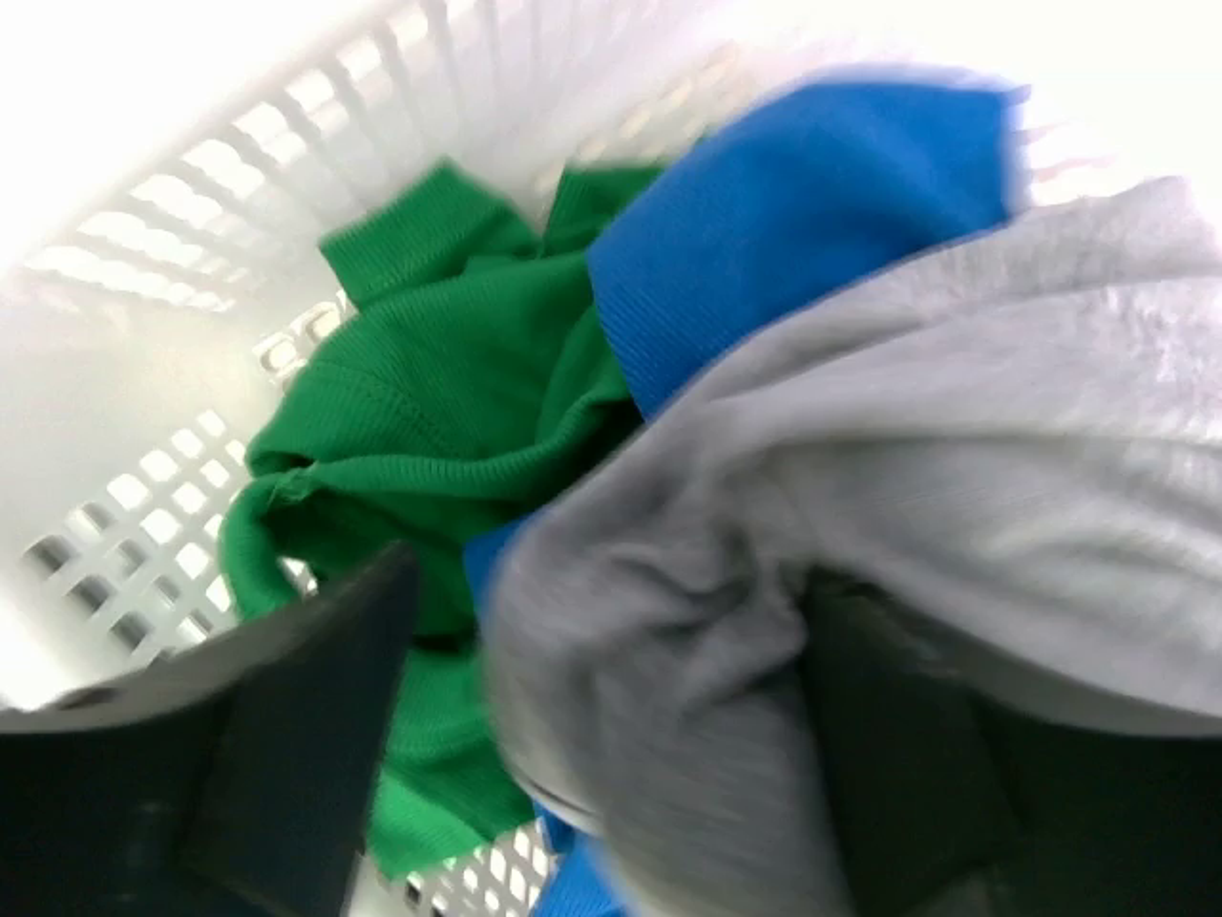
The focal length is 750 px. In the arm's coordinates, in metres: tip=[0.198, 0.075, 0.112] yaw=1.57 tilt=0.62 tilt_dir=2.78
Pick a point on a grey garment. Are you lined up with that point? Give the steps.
Grey garment: pixel (982, 430)
Spot straight below the gripper: (604, 562)
Gap right in the image ≈ 0.044 m
Gap up in the image ≈ 0.036 m
Image right, in the arm's axes = (cos(yaw), sin(yaw)) = (cos(1.57), sin(1.57)) = (0.001, 1.000)
Image up, in the arm's axes = (-sin(yaw), cos(yaw)) = (-1.000, 0.001)
Move = gap right × image right + gap up × image up = 0.044 × (0.001, 1.000) + 0.036 × (-1.000, 0.001) = (-0.036, 0.044) m
Goal = tip + move = (0.198, 0.075) + (-0.036, 0.044) = (0.162, 0.119) m
Distance to move = √((-0.036)² + 0.044²) = 0.057 m
Lined up (within 0.02 m)? 0.057 ≥ 0.02, so no
